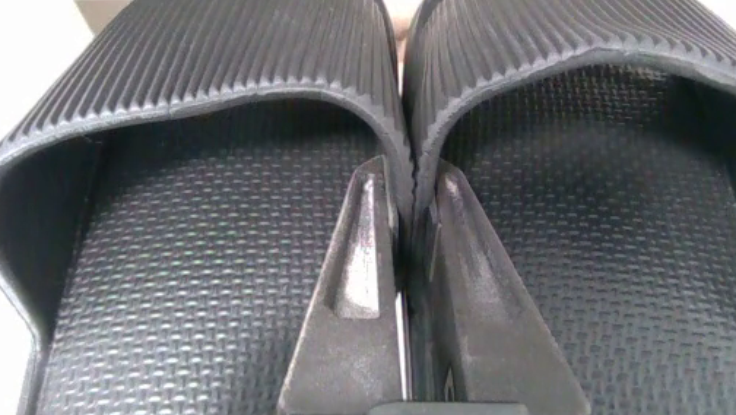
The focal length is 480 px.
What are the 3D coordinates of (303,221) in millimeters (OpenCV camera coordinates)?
(-29, 6, 211)

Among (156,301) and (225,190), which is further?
(225,190)

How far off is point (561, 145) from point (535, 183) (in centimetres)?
2.4

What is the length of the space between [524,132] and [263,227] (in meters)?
0.128

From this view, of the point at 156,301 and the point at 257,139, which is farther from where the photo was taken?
the point at 257,139

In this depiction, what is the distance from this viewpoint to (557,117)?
225 mm

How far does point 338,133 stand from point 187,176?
0.072 metres

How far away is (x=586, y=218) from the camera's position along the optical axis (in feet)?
0.677

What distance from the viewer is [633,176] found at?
0.216m

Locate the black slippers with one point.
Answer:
(611, 230)

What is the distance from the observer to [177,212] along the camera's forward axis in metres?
0.211

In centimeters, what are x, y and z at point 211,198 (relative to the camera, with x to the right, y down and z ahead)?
(-7.1, -0.4, 21.5)

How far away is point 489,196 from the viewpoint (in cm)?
21.1

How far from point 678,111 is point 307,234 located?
0.188 metres

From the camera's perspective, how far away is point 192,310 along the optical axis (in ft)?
0.506

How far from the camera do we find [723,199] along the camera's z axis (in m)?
0.210

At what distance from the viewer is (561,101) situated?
22.8 cm
